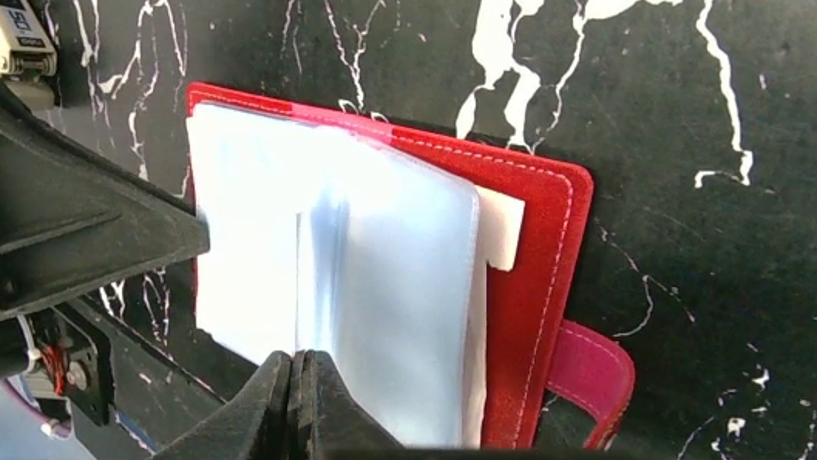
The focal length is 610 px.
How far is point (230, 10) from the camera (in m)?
0.211
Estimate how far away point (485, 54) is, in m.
0.154
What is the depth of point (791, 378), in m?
0.129
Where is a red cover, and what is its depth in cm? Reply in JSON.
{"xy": [527, 295], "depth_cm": 16.1}
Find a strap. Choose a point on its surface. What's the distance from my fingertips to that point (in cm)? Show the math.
Where the fingertips would meet: at (293, 361), depth: about 14.9 cm
Strap: at (592, 372), depth: about 15.7 cm
Forward = object depth - fingertip depth = 15.7 - 14.9 = 0.8 cm
Right of the fingertips: about 7.7 cm
Down from the fingertips: about 0.4 cm
Distance = sqrt(forward^2 + right^2 + down^2) = sqrt(0.8^2 + 7.7^2 + 0.4^2) = 7.8 cm
